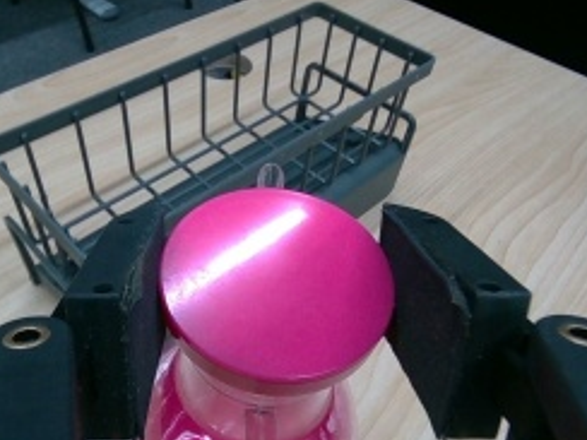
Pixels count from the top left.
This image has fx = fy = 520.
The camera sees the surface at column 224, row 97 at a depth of 44 centimetres.
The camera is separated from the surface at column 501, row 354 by 8 centimetres.
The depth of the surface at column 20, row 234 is 24 centimetres.
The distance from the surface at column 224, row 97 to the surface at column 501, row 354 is 39 centimetres.
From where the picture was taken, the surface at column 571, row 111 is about 48 centimetres away.
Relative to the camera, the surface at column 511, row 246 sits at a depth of 36 centimetres.
